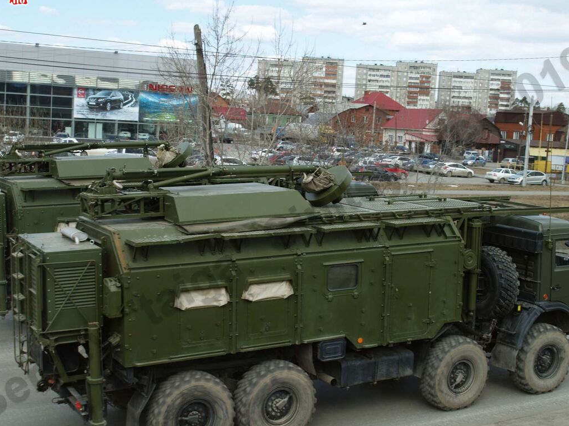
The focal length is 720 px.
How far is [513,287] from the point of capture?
956 cm

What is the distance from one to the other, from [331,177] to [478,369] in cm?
320

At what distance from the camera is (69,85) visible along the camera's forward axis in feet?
185

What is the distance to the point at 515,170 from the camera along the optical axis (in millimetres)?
55026

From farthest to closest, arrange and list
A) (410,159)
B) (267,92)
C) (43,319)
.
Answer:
(410,159), (267,92), (43,319)

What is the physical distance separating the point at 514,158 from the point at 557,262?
71.6 meters

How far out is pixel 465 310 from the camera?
379 inches

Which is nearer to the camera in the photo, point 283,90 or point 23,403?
point 23,403

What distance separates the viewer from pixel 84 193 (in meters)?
8.34

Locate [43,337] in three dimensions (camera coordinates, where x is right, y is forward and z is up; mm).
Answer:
(-2431, 7276, -1261)

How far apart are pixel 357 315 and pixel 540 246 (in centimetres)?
303

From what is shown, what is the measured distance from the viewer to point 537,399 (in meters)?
9.96

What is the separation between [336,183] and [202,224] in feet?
7.30

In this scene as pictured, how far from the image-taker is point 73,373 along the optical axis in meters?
7.86

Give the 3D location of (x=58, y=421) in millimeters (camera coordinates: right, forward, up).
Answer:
(-2780, 8848, -2569)

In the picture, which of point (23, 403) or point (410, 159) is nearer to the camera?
point (23, 403)

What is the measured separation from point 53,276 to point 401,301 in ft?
13.6

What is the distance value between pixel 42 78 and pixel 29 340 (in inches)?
2034

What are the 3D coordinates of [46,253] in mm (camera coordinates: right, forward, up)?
(-2375, 7196, -409)

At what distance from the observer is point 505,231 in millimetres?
10414

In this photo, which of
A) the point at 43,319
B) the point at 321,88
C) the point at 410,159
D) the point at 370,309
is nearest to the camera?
the point at 43,319

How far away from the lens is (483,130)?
235 feet

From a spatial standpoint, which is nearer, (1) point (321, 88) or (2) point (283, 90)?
(2) point (283, 90)
